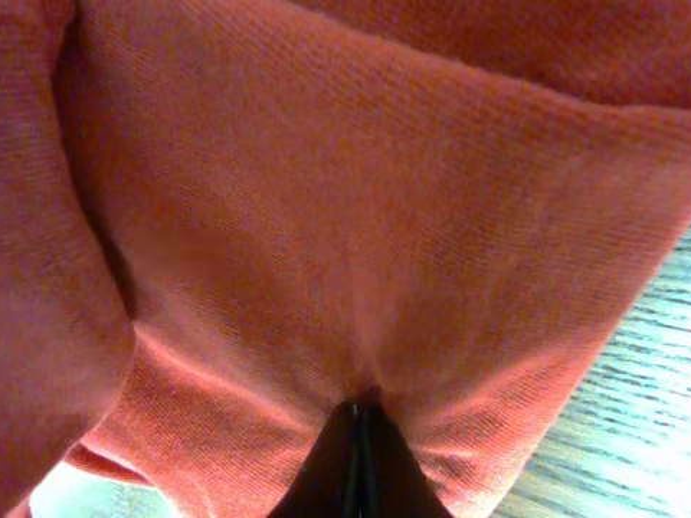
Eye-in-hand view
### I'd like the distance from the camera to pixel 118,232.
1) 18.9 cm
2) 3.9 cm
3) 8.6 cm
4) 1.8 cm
3) 8.6 cm

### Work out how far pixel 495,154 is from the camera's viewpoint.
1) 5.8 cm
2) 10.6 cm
1) 5.8 cm

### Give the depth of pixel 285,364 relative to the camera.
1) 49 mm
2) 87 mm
2) 87 mm

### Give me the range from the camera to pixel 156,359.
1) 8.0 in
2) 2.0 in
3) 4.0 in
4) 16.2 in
3) 4.0 in

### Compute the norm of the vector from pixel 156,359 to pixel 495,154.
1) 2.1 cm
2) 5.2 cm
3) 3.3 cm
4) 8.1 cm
4) 8.1 cm

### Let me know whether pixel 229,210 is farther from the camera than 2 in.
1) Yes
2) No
1) Yes

